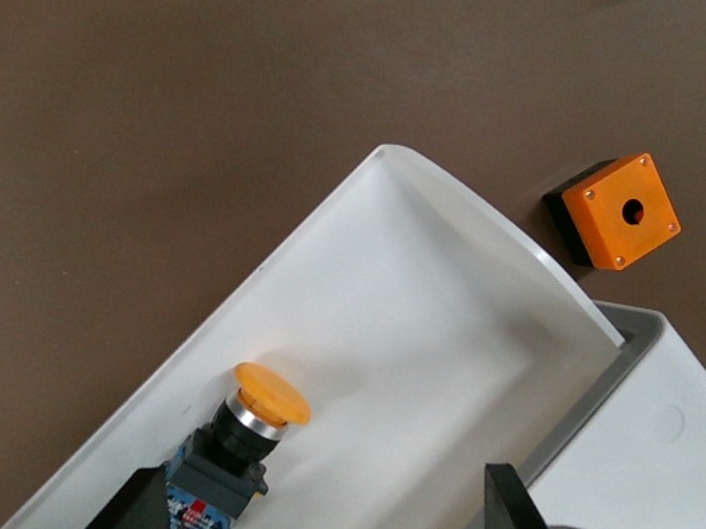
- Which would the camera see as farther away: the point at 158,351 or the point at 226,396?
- the point at 158,351
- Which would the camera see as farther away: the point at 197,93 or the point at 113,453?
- the point at 197,93
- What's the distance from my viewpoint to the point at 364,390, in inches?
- approx. 10.1 inches
